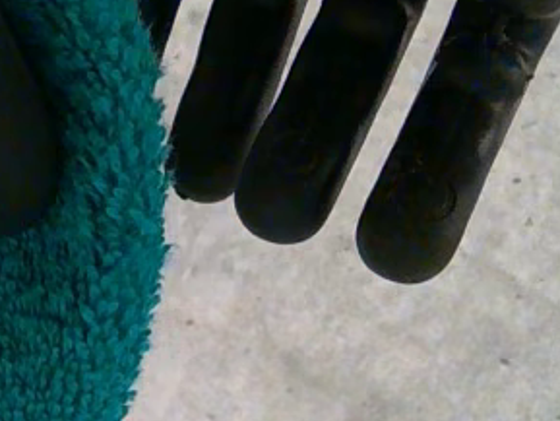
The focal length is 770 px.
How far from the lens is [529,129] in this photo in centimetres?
61.0

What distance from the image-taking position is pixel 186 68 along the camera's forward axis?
62.8 cm

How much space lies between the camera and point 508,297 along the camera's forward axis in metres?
0.60

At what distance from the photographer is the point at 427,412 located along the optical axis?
0.60 m

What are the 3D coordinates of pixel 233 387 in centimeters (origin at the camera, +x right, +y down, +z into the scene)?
(-3.8, 14.2, 61.0)

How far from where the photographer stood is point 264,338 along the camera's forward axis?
2.004 ft

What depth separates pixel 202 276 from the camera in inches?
24.28

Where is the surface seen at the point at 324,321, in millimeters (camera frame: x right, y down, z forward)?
(34, 88, 609)

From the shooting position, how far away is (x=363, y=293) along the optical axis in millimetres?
609

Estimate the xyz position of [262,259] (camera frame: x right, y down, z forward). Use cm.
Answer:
(-1.5, 3.9, 61.5)

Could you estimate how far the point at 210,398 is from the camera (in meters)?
0.61

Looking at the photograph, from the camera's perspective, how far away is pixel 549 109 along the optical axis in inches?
24.01
